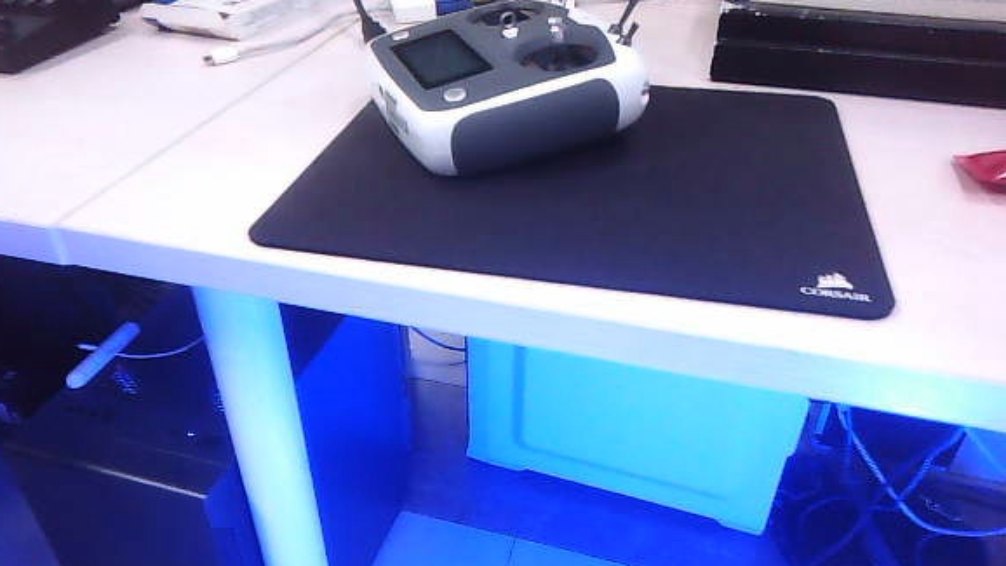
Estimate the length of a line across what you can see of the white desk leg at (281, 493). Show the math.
Real size ~ 5.4 cm
Opposite edges: (250, 502), (312, 485)
Size in the image = sqrt((312 - 250)**2 + (502 - 485)**2) = 64 px
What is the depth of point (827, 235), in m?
0.402
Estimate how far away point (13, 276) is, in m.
1.281
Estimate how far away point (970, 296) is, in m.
0.360
